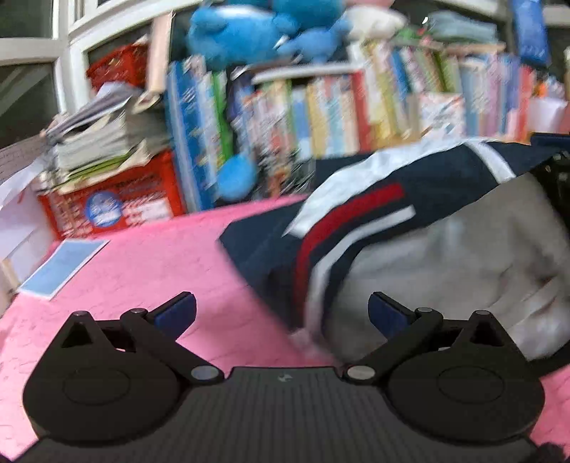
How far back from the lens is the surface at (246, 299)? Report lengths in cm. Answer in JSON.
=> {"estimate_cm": 26.4}
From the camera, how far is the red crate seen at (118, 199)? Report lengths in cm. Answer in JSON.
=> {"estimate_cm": 43.6}
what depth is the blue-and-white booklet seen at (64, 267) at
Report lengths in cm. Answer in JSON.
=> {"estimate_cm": 36.4}
